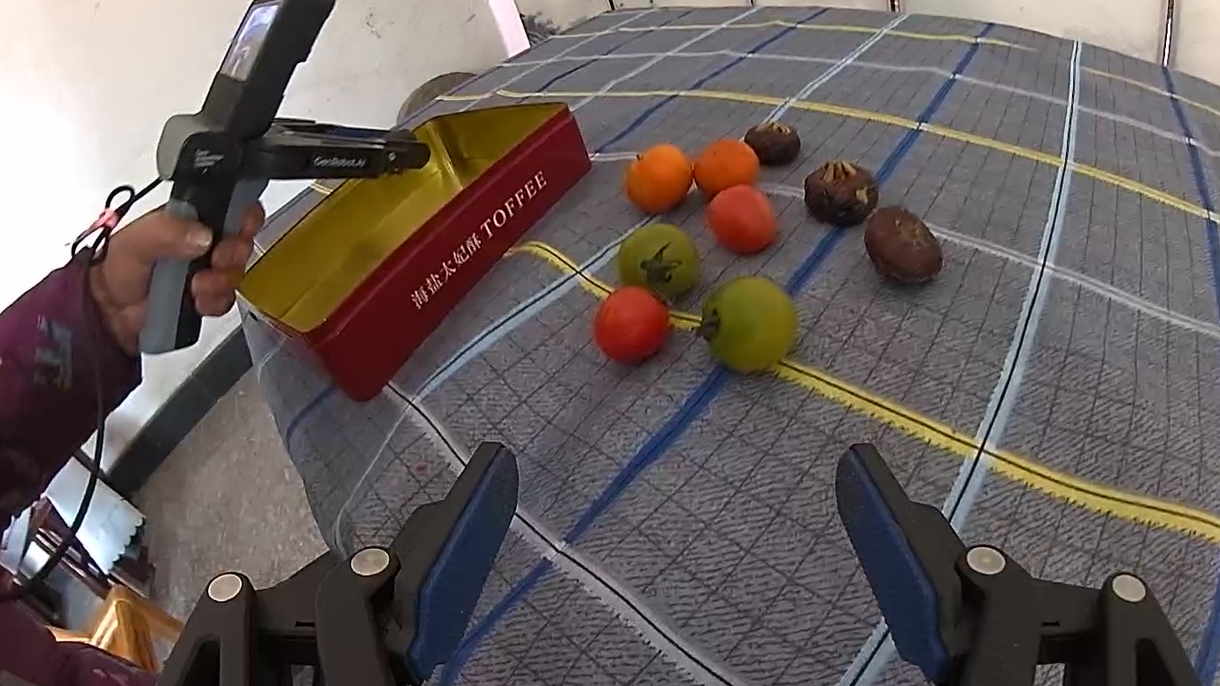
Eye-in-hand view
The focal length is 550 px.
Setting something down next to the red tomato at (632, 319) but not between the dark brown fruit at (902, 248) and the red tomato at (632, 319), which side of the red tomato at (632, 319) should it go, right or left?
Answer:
Left.
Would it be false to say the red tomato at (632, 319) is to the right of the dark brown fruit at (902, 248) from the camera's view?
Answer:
Yes.
